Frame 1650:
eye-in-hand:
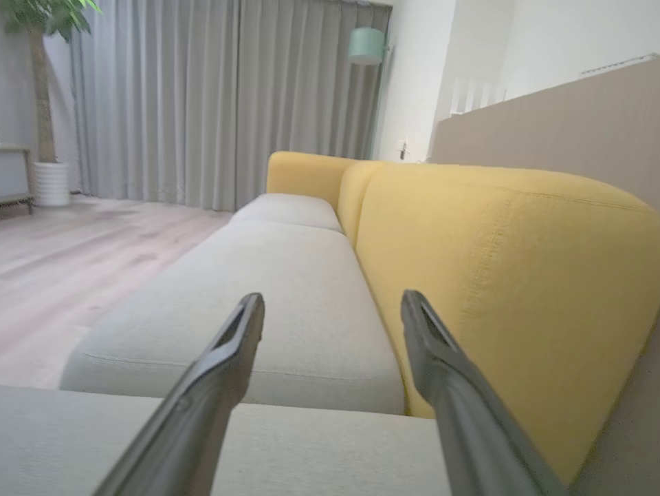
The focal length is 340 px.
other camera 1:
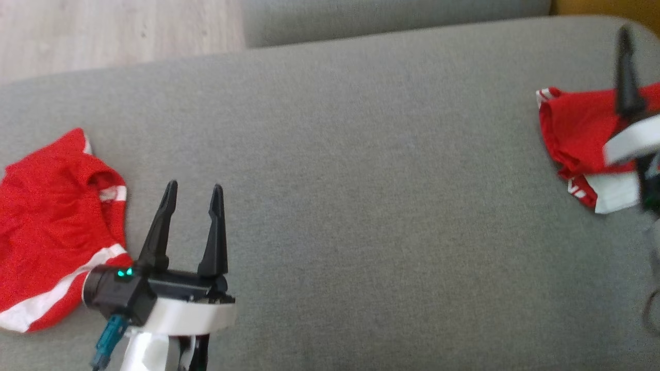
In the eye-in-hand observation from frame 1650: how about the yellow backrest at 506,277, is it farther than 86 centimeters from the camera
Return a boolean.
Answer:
false
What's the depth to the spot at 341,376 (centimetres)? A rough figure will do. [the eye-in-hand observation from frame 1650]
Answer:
52 centimeters
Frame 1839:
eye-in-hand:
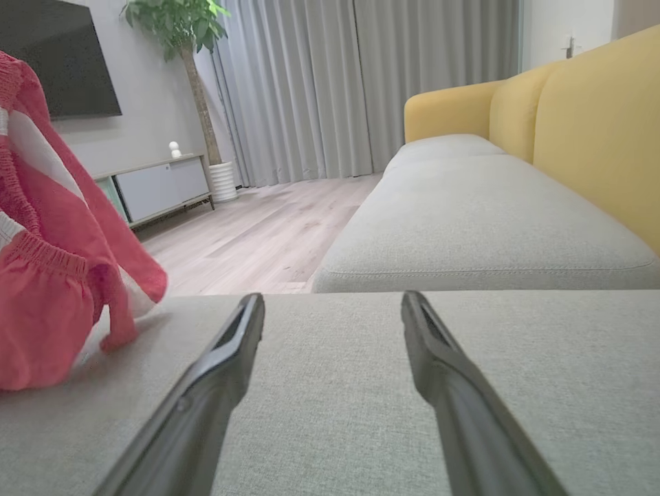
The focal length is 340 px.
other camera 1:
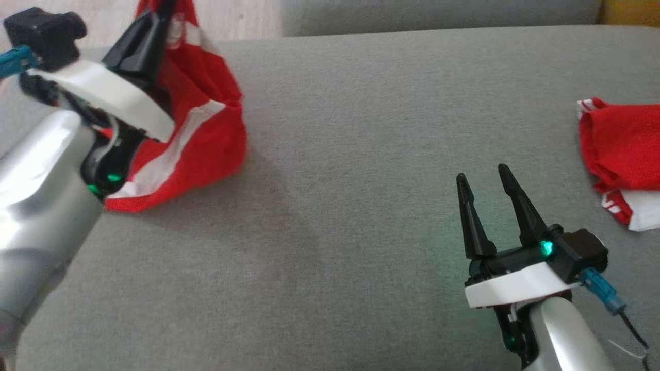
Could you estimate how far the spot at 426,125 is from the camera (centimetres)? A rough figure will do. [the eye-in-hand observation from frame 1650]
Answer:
174 centimeters
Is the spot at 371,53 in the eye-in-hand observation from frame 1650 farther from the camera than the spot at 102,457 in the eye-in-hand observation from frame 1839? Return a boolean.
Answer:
true
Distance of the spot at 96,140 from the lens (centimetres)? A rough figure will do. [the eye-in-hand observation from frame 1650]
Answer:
335 centimeters
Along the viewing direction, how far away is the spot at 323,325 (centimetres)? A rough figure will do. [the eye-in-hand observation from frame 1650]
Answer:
62 centimeters
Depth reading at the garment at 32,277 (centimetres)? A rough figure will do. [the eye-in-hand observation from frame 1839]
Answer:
25 centimeters
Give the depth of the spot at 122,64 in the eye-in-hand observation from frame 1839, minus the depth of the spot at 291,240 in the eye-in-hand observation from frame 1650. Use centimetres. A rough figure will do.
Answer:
147 centimeters
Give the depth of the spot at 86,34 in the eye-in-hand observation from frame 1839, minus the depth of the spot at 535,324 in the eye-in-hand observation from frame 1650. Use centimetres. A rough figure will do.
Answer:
183 centimeters
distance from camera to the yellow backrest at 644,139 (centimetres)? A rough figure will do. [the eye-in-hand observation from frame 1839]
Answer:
59 centimeters
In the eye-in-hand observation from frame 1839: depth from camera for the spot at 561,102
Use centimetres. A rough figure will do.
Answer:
105 centimeters
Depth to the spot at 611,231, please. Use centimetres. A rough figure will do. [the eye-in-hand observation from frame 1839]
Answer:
54 centimeters
